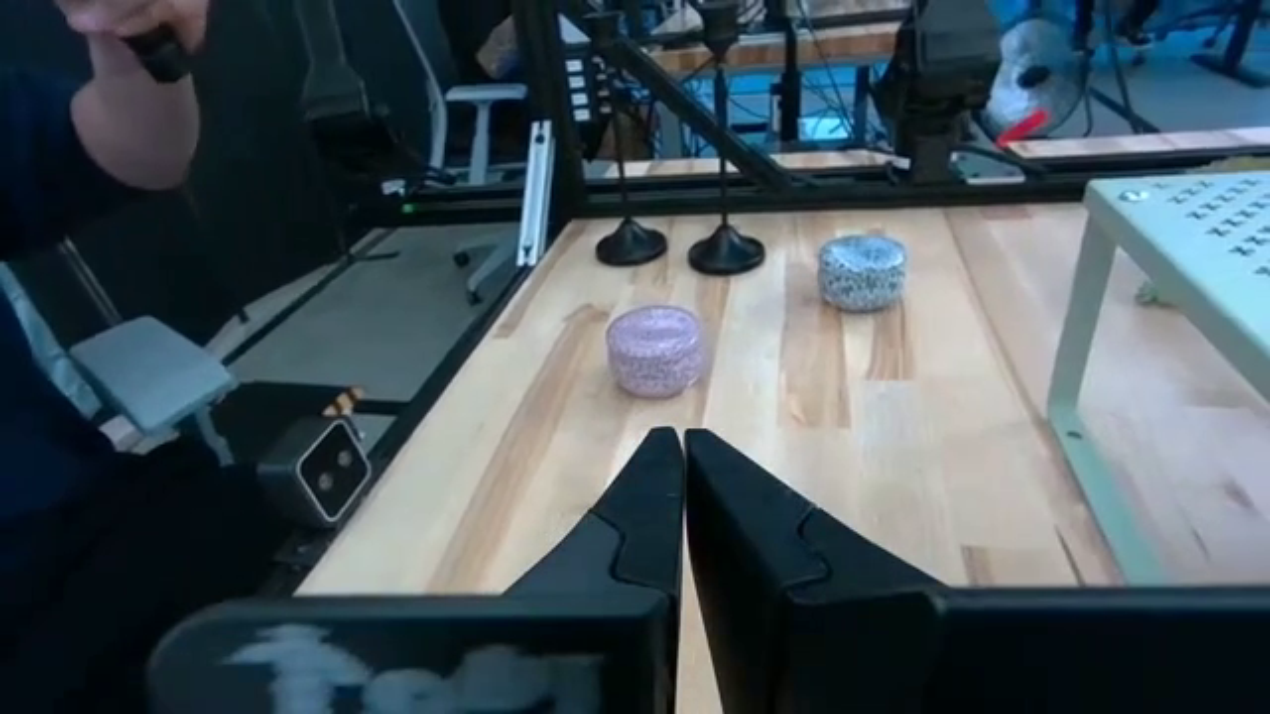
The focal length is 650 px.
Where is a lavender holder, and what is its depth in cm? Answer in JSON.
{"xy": [655, 334], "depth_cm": 41.1}
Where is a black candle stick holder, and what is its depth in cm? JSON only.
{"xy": [729, 254], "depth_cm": 55.8}
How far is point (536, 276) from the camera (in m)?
0.597
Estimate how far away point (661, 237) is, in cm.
61.5
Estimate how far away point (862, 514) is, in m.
0.320
